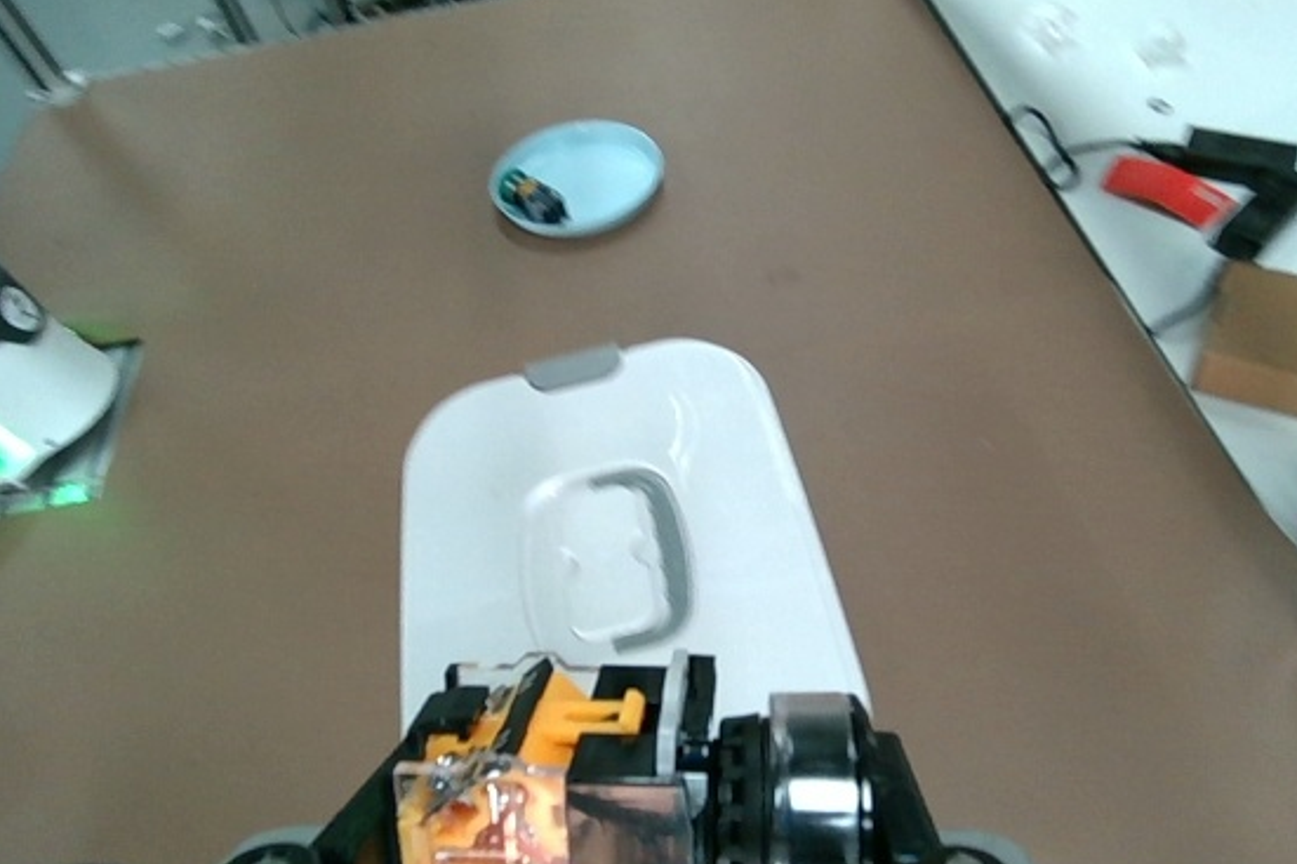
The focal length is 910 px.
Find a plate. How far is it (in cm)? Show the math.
Location: (606, 168)
Edges: (490, 178), (660, 178)
Apparent size = 660 - 490 = 170 px
Physical size: about 18.9 cm
Depth = focal length * physical size / apparent size = 910 * 18.9 / 170 = 101.2 cm
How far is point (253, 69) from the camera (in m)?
1.266
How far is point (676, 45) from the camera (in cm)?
119.1
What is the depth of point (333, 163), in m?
1.097
